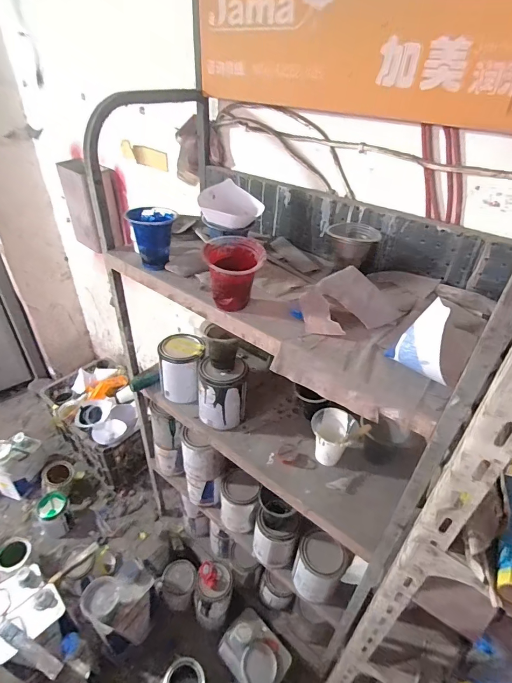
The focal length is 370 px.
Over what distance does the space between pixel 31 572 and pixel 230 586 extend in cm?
61.2

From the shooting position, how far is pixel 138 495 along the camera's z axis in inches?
62.48

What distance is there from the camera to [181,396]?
88.5 centimetres

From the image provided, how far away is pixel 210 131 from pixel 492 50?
552 mm

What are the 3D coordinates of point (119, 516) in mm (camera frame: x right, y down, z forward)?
(-529, 681, 1454)

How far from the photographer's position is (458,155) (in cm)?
55.3

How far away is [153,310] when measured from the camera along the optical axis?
163.1 centimetres

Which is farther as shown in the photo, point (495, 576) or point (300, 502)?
point (300, 502)

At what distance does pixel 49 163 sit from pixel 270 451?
1405 millimetres

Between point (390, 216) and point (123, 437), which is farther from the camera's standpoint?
point (123, 437)

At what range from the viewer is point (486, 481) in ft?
1.075

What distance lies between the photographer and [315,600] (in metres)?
0.850

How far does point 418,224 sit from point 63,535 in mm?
1552

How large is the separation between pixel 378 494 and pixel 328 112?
705mm

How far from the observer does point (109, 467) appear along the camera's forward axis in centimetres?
146.3

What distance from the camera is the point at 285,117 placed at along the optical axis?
705 millimetres

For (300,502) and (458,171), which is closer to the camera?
(458,171)

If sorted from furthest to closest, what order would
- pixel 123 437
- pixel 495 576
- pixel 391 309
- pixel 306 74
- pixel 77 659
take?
1. pixel 123 437
2. pixel 77 659
3. pixel 306 74
4. pixel 391 309
5. pixel 495 576

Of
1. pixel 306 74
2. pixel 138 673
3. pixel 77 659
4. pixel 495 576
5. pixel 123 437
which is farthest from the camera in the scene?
pixel 123 437

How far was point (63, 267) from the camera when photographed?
1727 mm

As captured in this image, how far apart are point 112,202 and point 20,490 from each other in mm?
1153

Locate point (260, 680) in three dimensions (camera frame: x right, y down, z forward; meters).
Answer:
(0.011, 0.893, 0.991)

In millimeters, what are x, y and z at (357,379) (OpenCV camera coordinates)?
(130, 49, 479)
